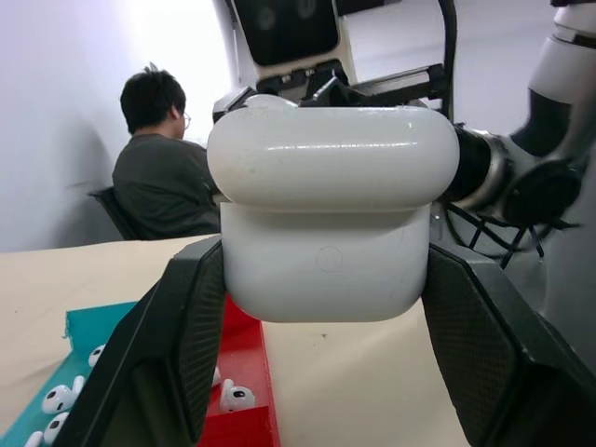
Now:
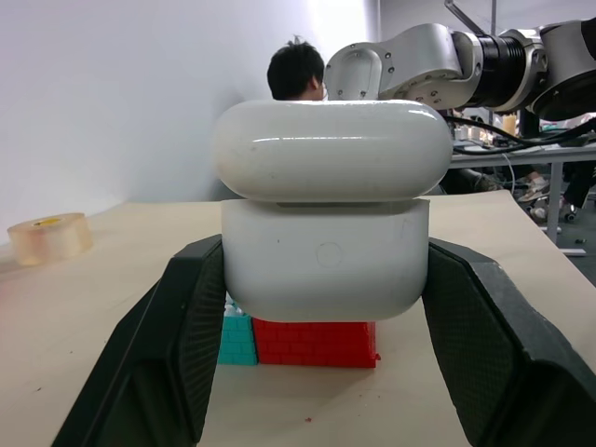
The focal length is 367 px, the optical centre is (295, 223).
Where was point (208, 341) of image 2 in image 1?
on the gripper
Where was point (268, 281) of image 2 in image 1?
moved
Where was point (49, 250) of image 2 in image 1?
out of view
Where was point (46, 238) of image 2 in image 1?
out of view
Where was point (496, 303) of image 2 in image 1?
on the gripper
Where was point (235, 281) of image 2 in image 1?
on the gripper
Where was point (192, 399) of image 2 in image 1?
on the gripper
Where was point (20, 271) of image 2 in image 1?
out of view
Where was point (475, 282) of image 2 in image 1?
on the gripper
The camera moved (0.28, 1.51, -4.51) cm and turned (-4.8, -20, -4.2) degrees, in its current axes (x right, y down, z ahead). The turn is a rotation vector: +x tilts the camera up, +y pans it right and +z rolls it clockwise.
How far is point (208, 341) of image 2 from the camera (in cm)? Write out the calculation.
Match in image 1: it moves with the camera, so can't triangulate
Depth ~ 7.6 cm
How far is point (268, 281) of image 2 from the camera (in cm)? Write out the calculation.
Match in image 1: it moved, so can't triangulate
Depth ~ 8.4 cm
